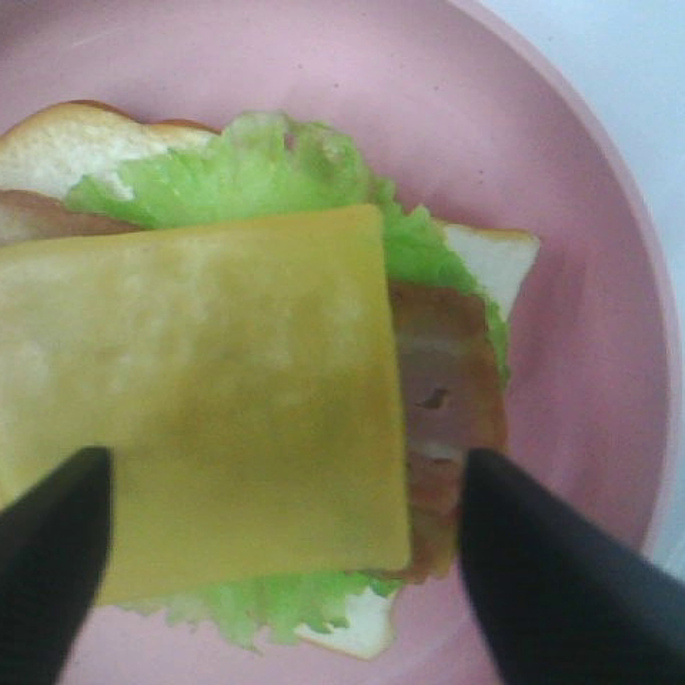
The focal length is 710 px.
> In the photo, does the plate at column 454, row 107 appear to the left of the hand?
No
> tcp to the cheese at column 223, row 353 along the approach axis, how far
Looks like 0.7 inches.
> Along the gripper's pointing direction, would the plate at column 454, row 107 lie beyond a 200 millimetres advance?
No
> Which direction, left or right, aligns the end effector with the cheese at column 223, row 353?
The answer is left.
